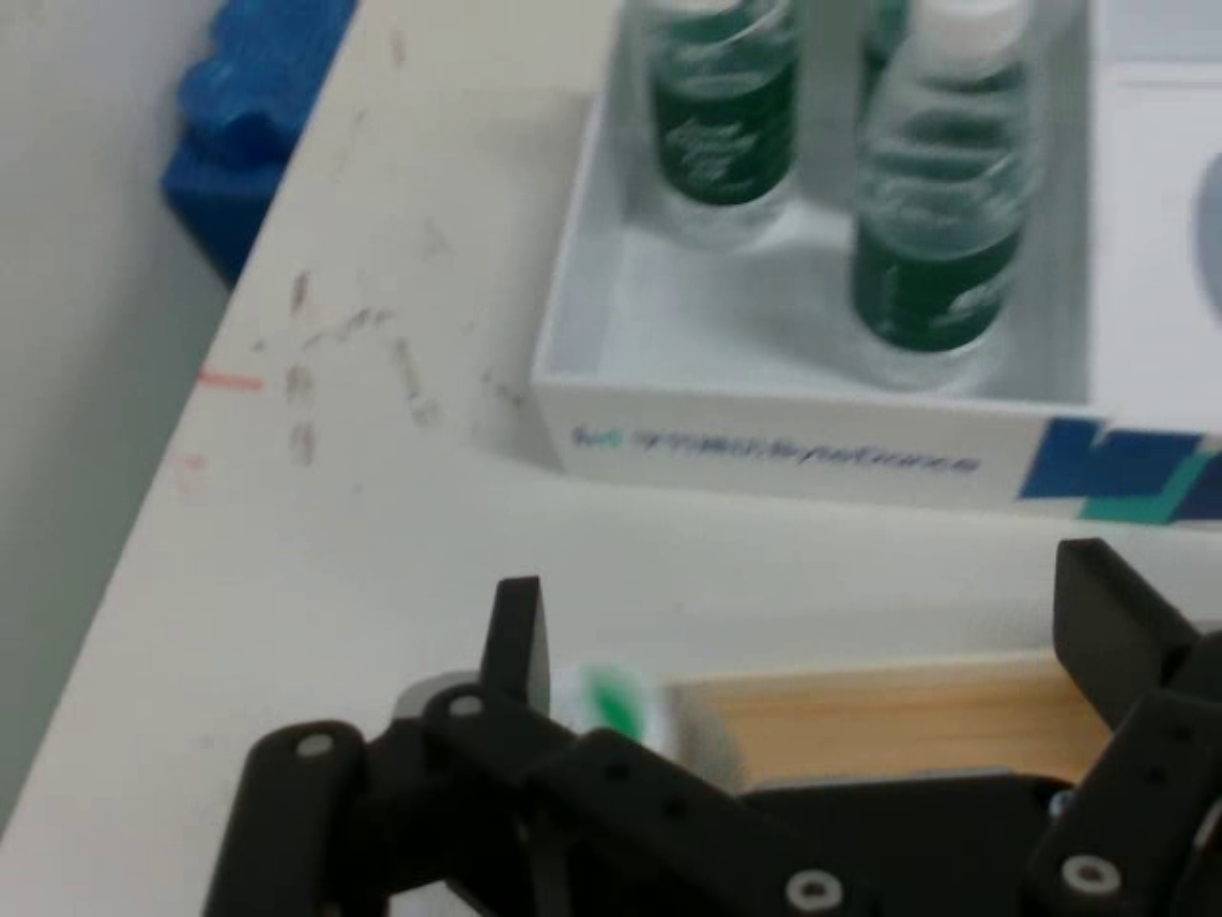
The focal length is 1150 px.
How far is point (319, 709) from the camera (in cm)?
45.3
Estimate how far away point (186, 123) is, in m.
0.719
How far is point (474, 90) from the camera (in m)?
0.591
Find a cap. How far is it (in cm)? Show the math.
Pixel: (961, 29)
Endpoints: (913, 31), (1024, 31)
Span in the image = 1024 - 913 = 111 px
Physical span ≈ 3.0 cm
Depth = focal length * physical span / span in the image = 1150 * 3.0 / 111 = 31.1 cm
